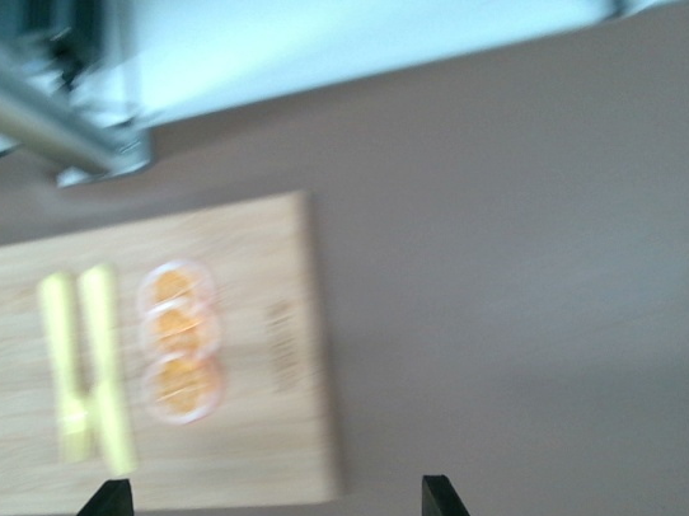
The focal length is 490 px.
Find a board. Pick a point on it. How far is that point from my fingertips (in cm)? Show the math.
Where the fingertips would meet: at (278, 486), depth ≈ 16.4 cm
Board: at (263, 450), depth ≈ 38.4 cm
Ahead = object depth − fingertip depth = 38.4 − 16.4 = 22.0 cm
Right of the fingertips ≈ -2.6 cm
Down from the fingertips ≈ 5.2 cm
Total distance = √(ahead² + right² + down²) = √(22.0² + (-2.6)² + 5.2²) = 22.8 cm
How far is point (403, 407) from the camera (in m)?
0.373
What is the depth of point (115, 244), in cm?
41.2
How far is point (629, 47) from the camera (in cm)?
35.0
